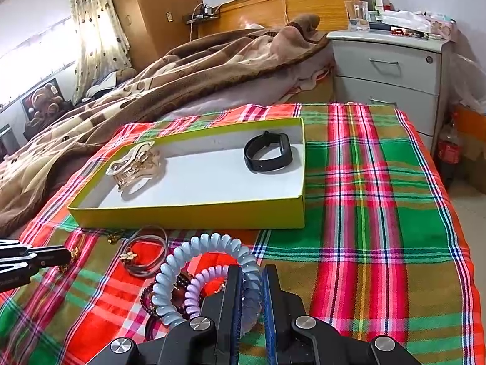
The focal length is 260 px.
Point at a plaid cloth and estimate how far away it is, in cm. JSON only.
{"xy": [379, 259], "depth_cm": 16.9}
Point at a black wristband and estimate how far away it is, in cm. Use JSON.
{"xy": [268, 138], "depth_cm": 31.0}
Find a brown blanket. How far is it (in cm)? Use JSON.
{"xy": [187, 84], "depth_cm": 66.0}
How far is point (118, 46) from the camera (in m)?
1.971
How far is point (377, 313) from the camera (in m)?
0.141
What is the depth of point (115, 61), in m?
2.063
